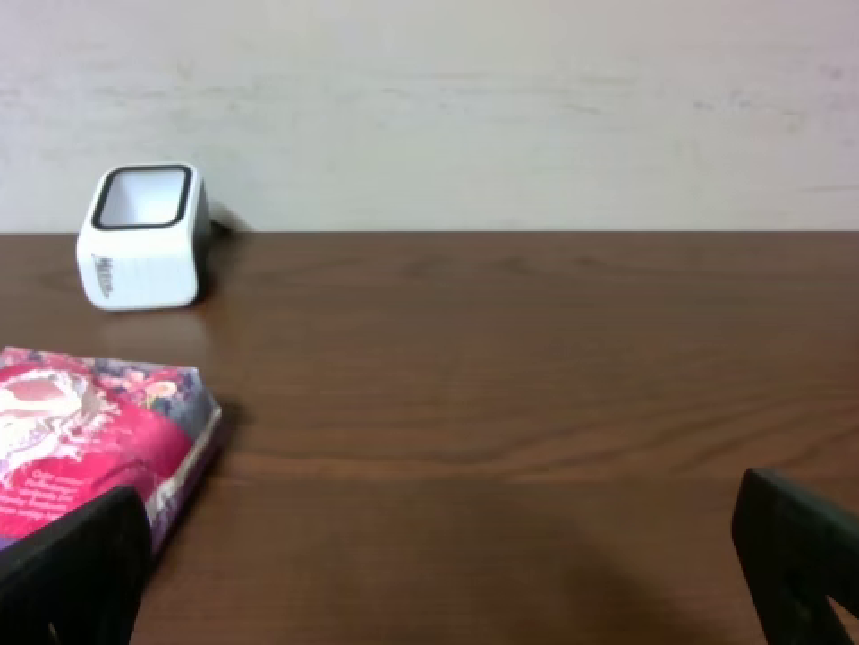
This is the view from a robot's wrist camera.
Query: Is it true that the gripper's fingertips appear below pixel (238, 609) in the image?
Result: No.
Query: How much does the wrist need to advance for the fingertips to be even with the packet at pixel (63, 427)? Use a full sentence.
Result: The fingertips would draw level with the packet at pixel (63, 427) after a forward move of 14.3 cm.
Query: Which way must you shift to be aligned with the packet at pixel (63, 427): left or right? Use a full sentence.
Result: Horizontally, the packet at pixel (63, 427) is offset from the gripper to the left.
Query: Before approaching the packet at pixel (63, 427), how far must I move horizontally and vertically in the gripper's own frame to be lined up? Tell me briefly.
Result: It's 16.6 cm to the left and 8.0 cm down.
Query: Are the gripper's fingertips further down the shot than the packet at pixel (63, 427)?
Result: Yes.
